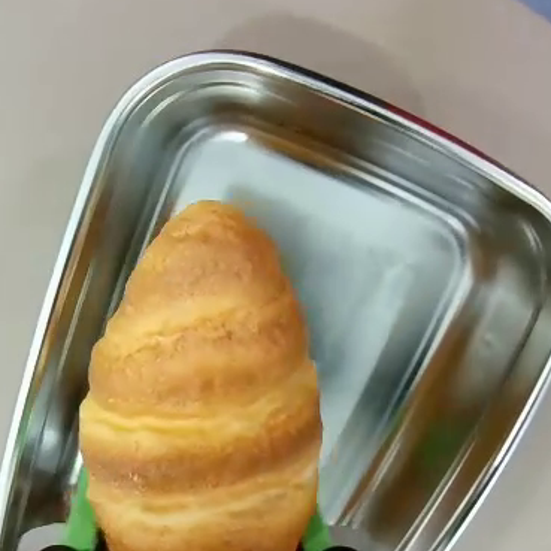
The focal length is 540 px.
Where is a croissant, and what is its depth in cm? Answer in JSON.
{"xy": [200, 436], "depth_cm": 10.2}
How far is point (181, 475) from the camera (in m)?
0.103
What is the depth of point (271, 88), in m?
0.117
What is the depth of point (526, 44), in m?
0.143
